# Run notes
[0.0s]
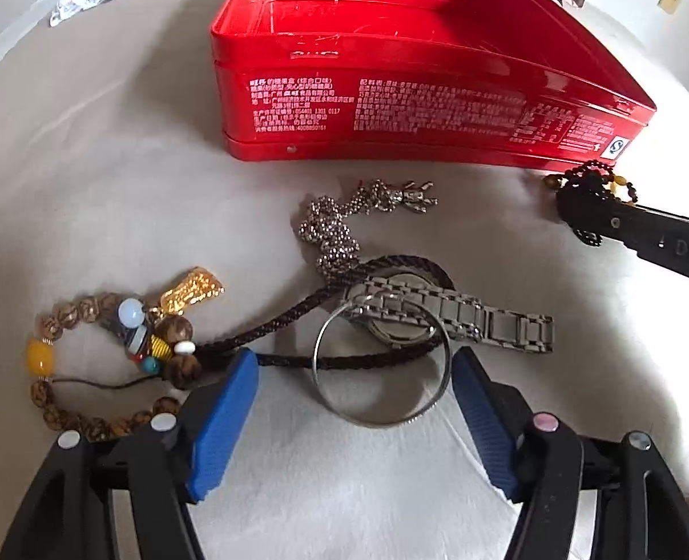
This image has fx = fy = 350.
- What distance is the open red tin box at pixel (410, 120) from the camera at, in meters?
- about 0.145 m
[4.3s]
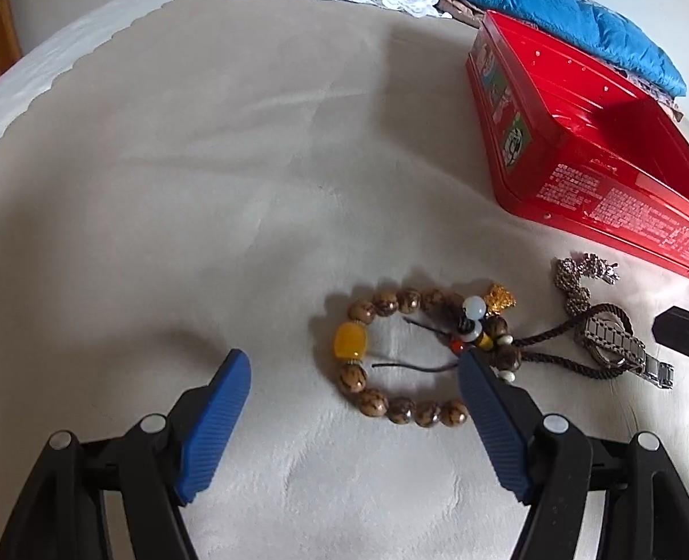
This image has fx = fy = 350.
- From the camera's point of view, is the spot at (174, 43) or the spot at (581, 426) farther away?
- the spot at (174, 43)
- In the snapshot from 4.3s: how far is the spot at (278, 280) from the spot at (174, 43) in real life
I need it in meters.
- about 0.294 m
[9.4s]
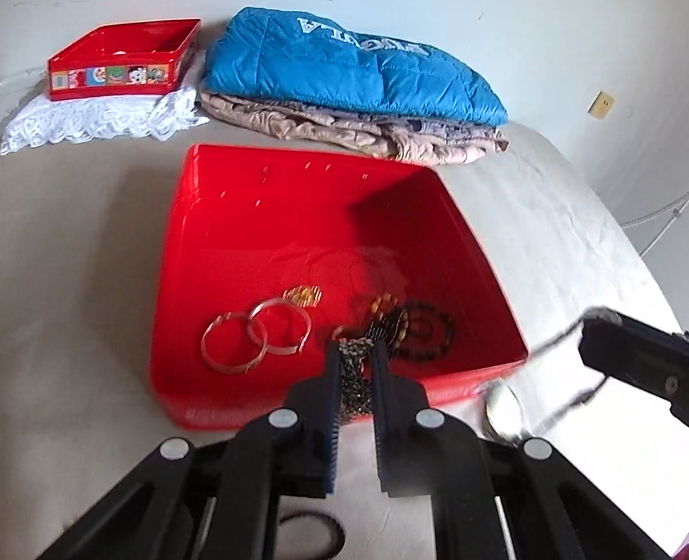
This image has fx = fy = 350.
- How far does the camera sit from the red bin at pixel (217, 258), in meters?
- about 0.293 m
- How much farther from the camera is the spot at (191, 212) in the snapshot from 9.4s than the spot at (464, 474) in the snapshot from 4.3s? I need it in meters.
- 0.187 m
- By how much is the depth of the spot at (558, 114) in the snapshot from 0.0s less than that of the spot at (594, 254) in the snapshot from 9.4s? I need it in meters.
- 0.345 m
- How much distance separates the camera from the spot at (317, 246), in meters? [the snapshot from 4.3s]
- about 0.164 m
